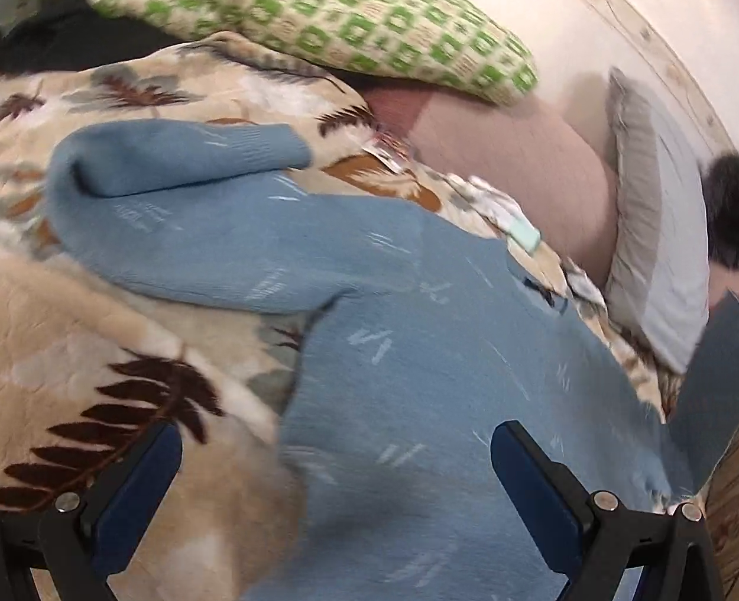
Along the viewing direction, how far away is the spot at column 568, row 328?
0.419 metres.
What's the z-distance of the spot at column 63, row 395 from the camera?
0.118 metres.
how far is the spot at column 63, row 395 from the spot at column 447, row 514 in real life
0.212 metres.
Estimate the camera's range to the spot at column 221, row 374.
0.162 metres.
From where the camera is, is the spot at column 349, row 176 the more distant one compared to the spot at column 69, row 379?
Yes.
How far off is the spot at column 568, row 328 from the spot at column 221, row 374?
0.417 metres.
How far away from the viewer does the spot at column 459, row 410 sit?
0.221 metres.
